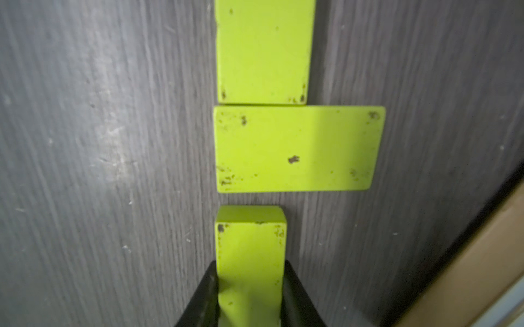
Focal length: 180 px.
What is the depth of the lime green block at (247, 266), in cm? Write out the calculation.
Real size ~ 2.9 cm
Edges: (216, 266), (284, 266)
Size in the image = 284 - 216 = 68 px
Depth = focal length * real size / size in the image = 180 * 2.9 / 68 = 7.7 cm
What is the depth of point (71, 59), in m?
0.07
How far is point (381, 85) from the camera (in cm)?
7.4
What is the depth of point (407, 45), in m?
0.07
